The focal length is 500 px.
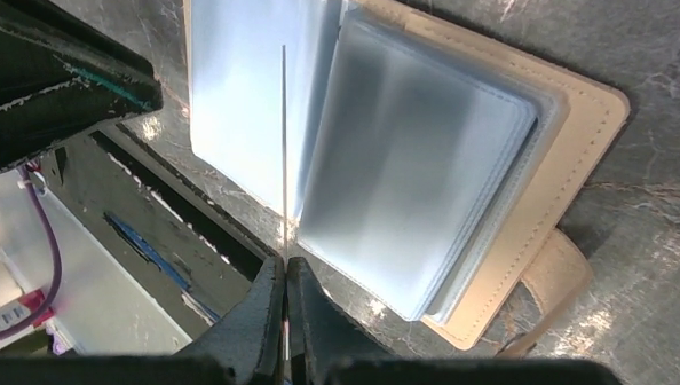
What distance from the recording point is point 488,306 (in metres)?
0.164

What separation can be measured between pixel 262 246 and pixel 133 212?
13.2 cm

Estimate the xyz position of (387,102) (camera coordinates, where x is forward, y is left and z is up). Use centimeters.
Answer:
(15.3, -1.4, 2.7)

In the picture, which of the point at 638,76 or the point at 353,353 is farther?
the point at 638,76

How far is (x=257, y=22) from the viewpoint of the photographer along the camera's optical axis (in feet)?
0.573

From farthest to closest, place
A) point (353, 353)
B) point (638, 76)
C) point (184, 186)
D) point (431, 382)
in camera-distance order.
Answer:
point (184, 186), point (638, 76), point (353, 353), point (431, 382)

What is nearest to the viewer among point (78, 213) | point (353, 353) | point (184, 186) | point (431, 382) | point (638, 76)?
point (431, 382)

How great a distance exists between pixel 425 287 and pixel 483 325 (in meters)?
0.023

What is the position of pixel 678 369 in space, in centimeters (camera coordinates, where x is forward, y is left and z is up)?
(13.9, -9.0, -4.7)

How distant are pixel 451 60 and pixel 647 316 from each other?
86 mm

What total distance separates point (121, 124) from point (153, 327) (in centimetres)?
19.5

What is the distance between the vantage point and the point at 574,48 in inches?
4.79

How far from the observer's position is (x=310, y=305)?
0.100m

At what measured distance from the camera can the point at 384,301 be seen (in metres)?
0.188

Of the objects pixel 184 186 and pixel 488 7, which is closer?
pixel 488 7

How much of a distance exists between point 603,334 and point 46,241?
0.577m

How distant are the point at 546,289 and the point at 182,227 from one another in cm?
21.6

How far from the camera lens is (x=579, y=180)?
0.426 ft

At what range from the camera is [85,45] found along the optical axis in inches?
7.05

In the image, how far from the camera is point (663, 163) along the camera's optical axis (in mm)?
120

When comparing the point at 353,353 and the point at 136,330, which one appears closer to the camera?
the point at 353,353

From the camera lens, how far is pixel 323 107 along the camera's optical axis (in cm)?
17.2

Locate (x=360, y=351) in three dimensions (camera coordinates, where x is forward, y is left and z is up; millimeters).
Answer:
(78, -3, -25)
